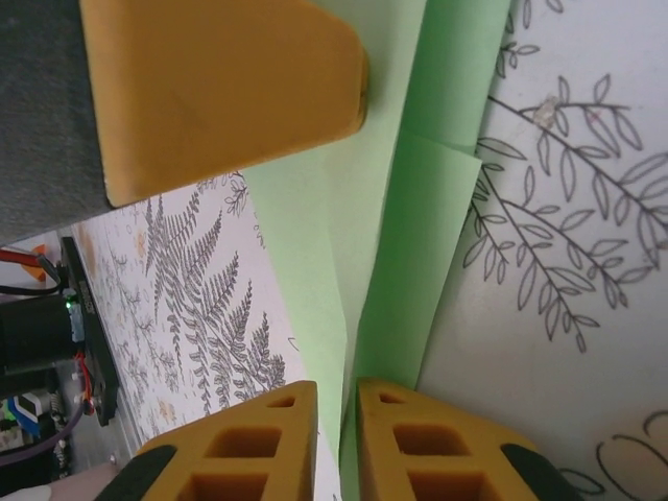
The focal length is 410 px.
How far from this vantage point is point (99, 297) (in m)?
0.353

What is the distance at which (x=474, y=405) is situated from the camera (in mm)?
78

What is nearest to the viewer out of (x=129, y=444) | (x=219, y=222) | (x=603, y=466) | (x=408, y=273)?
(x=603, y=466)

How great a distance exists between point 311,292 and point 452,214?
48mm

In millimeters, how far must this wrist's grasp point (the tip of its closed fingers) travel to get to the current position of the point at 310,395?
13

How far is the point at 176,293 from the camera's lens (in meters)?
0.199

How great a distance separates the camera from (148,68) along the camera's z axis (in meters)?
0.050

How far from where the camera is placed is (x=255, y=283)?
13.8 centimetres

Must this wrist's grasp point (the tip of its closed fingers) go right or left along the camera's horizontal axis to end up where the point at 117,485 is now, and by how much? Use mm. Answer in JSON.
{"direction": "left", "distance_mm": 30}

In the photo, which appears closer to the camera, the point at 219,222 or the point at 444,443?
the point at 444,443

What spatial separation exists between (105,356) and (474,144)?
0.360 metres

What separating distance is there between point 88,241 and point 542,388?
1.284 ft

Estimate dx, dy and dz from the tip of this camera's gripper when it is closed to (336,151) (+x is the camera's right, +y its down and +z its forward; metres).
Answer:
(0.000, -0.057, 0.002)

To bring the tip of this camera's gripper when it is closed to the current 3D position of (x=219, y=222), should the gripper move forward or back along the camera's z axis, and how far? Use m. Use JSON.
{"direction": "forward", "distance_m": 0.060}

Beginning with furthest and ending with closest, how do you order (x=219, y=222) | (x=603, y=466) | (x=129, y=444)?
(x=129, y=444), (x=219, y=222), (x=603, y=466)

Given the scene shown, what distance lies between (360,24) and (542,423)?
8.1 cm

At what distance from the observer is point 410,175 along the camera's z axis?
3.20 inches

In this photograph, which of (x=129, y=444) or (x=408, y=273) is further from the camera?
(x=129, y=444)

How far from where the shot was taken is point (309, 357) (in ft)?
0.379

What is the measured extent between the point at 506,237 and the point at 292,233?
0.061 metres

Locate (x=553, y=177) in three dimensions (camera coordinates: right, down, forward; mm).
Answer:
(34, -11, 63)

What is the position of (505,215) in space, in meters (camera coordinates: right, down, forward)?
(0.029, -0.006, 0.069)

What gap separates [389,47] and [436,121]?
1.8cm

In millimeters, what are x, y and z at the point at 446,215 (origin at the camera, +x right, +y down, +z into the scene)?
(21, -6, 77)

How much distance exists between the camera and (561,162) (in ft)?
0.202

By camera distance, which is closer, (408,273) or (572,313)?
(572,313)

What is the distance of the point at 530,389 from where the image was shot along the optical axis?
0.226 ft
